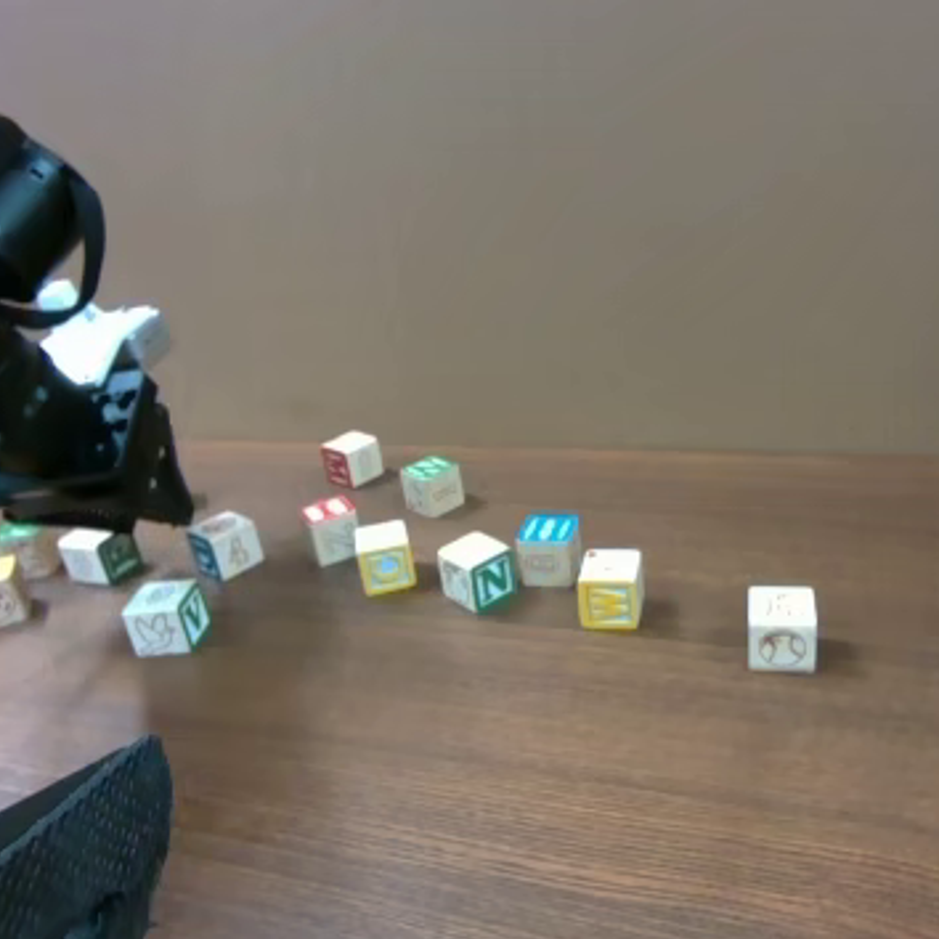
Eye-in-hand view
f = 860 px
the pale cube located at column 781, row 606 est. width	3.0 cm
range to the pale cube located at column 781, row 606	39.8 cm
